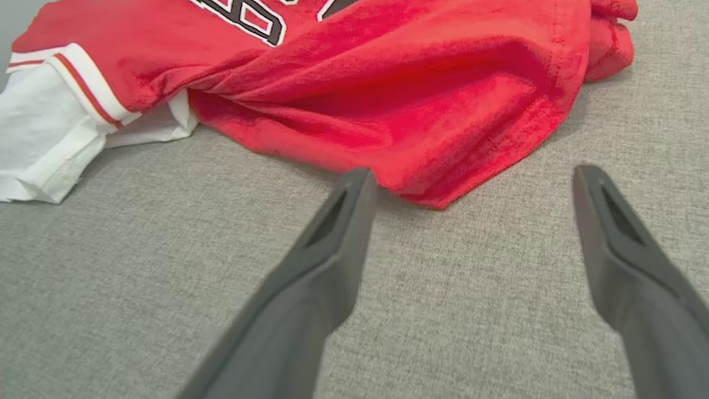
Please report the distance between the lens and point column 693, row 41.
About 24.4 centimetres.
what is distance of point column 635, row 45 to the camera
About 25.4 centimetres.
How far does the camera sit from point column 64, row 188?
About 29.4 centimetres.
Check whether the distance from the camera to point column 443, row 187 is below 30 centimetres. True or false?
True.
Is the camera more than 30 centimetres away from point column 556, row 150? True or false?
False.
